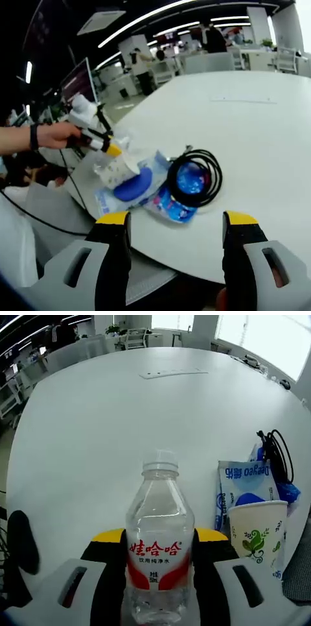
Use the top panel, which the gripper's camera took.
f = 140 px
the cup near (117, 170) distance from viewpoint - 29.3 centimeters.
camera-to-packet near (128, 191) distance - 30.9 centimeters.
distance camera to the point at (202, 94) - 59.0 centimeters.
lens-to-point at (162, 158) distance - 32.3 centimeters.
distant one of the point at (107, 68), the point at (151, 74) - The point at (107, 68).
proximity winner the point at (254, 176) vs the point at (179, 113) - The point at (254, 176).
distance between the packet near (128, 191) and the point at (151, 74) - 341.8 centimeters.
